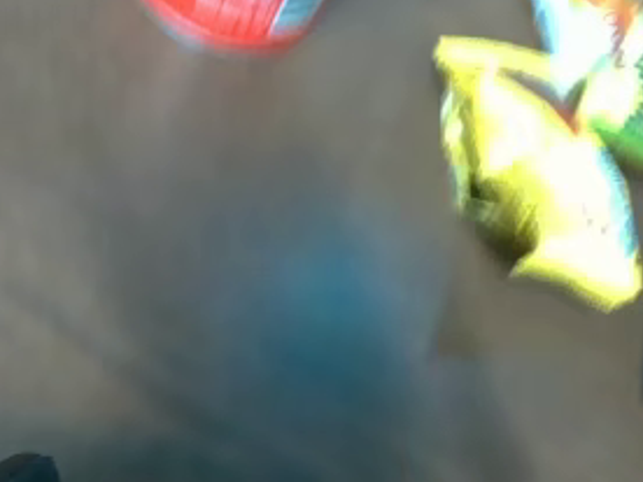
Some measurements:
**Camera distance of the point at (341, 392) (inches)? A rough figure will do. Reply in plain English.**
In camera coordinates, the point at (341, 392) has a depth of 8in.

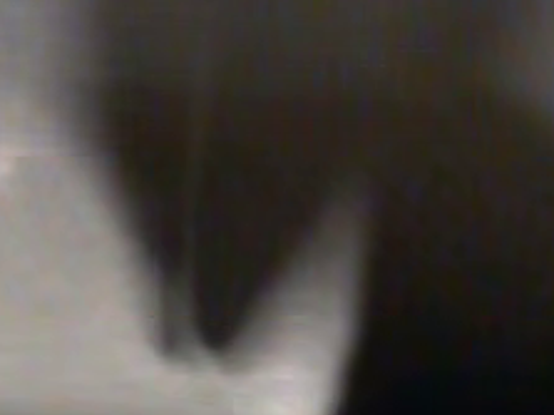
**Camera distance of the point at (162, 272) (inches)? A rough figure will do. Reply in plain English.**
In camera coordinates, the point at (162, 272) has a depth of 4in.

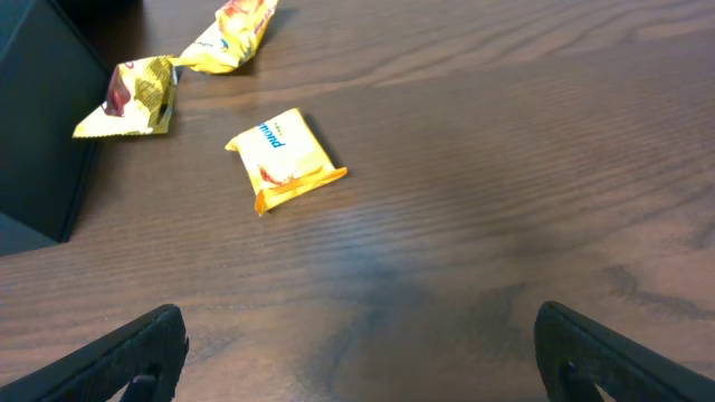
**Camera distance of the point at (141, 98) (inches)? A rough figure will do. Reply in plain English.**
In camera coordinates, the point at (141, 98) has a depth of 11in.

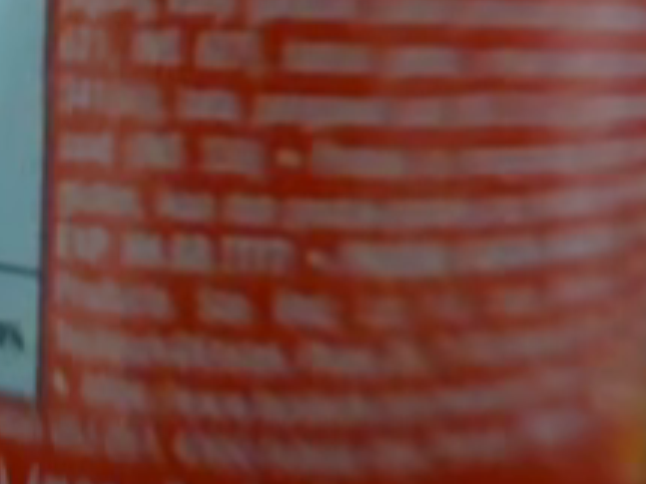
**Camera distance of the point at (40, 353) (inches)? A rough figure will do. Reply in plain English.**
In camera coordinates, the point at (40, 353) has a depth of 2in.

